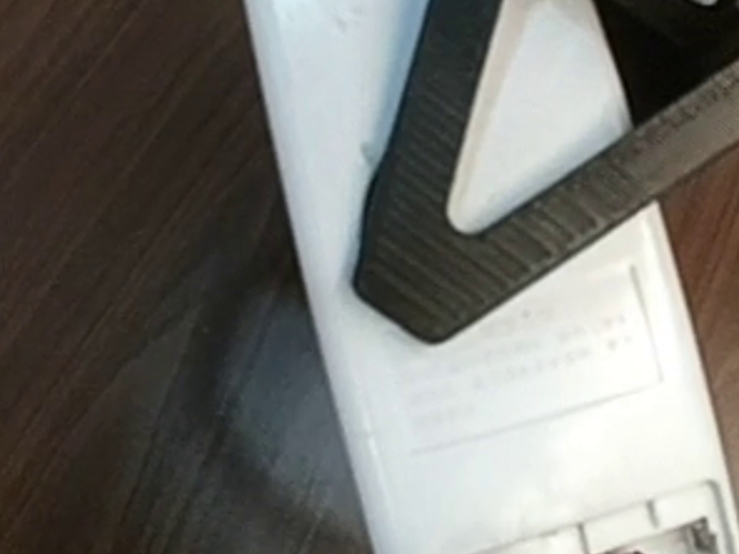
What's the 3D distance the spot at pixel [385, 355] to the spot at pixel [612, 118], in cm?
Approximately 5 cm
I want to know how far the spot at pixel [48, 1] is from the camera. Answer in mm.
Approximately 352 mm
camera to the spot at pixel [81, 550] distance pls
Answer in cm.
Approximately 26 cm
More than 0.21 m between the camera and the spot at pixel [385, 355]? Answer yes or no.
No
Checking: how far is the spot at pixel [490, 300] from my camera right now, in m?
Approximately 0.11 m
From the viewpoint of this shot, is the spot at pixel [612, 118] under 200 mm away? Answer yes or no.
Yes
